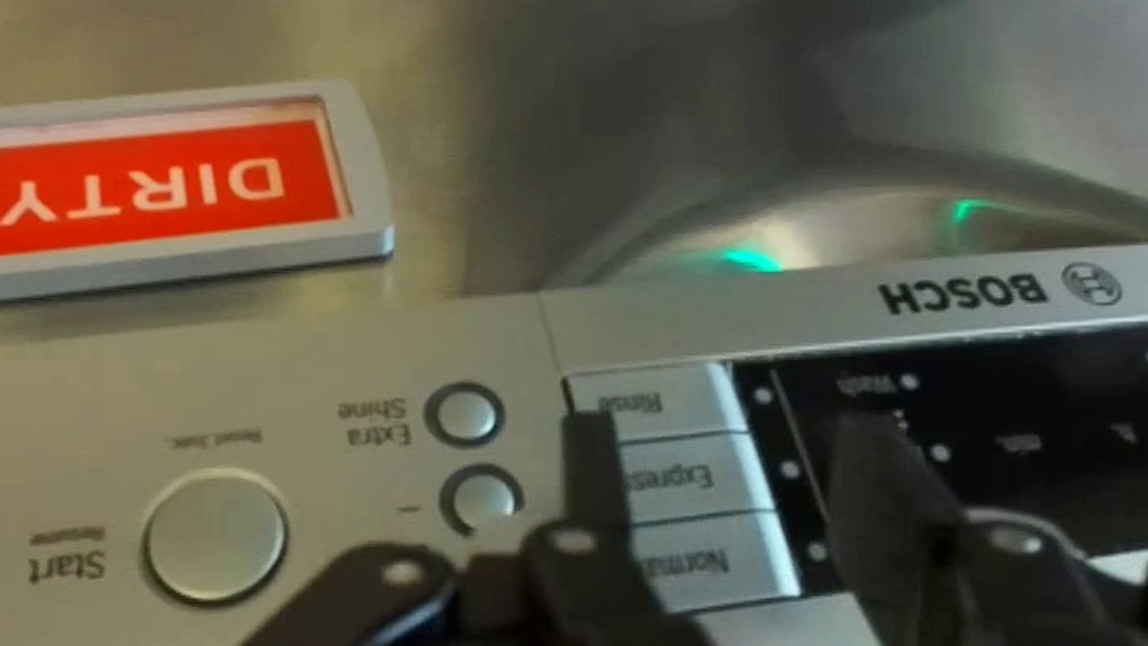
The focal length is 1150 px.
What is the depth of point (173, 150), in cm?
23.1
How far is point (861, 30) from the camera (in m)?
0.312
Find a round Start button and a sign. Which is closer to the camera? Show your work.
Round Start button: pixel (215, 535), depth ~ 17.2 cm
Sign: pixel (236, 173), depth ~ 22.8 cm
Depths: 17.2 < 22.8
Closer to the camera: round Start button
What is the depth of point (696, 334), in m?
0.204
